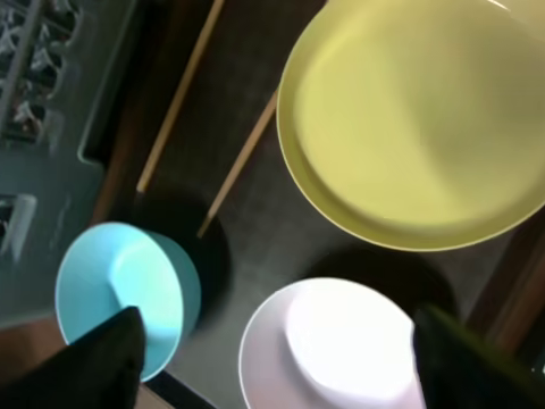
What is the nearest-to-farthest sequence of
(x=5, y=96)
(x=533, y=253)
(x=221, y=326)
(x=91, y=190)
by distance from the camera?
(x=533, y=253) → (x=5, y=96) → (x=221, y=326) → (x=91, y=190)

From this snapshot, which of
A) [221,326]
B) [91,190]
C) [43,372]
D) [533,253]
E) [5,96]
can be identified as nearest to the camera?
[43,372]

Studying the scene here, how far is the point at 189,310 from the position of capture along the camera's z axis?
10.40 inches

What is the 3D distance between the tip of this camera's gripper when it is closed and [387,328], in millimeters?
172

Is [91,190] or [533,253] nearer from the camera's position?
[533,253]

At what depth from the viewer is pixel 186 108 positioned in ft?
1.012

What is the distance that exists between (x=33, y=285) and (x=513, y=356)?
14.57 inches

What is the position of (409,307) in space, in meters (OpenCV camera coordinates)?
(0.092, 0.069, 0.249)

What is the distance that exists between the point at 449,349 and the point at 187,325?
8.89 inches

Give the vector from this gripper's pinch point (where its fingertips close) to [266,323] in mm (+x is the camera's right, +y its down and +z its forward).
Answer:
(-4, 44, 149)

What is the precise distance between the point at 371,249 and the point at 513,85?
136 millimetres

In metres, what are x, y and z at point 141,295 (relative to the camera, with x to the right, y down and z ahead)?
(-0.113, 0.079, 0.317)

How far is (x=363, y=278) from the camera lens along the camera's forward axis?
259 millimetres

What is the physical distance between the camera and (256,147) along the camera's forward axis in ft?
0.943

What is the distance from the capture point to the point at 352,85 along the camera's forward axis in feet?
0.856

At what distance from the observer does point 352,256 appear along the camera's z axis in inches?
10.30

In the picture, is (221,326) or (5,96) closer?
(5,96)

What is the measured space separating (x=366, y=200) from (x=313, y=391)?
141 millimetres

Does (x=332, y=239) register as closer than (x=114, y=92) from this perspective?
Yes

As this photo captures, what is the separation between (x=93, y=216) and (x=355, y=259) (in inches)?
9.47

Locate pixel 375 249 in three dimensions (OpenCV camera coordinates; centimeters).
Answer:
(7.1, 3.1, 25.7)

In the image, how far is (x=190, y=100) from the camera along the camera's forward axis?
0.308 meters

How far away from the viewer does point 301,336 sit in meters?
0.266

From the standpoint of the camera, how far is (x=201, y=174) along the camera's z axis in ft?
0.993

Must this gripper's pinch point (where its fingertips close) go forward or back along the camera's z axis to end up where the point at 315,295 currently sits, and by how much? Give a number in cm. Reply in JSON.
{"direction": "forward", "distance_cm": 15.2}

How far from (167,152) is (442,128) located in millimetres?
214

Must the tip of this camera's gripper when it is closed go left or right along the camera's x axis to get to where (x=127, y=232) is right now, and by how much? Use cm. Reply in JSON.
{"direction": "left", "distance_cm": 11.3}
